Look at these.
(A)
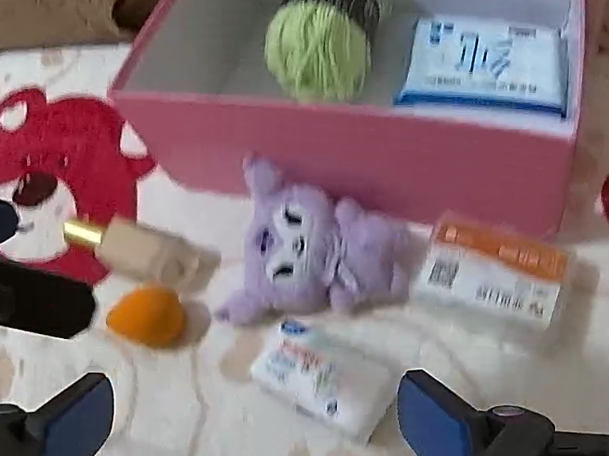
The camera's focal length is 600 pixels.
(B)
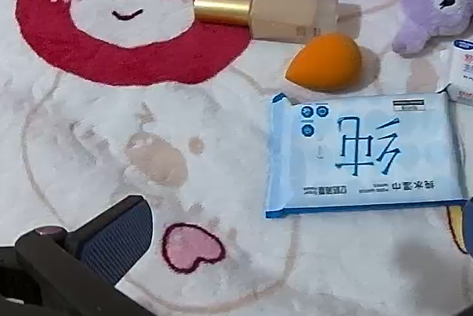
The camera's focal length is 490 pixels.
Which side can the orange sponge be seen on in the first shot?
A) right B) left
B
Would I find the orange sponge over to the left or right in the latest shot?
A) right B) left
A
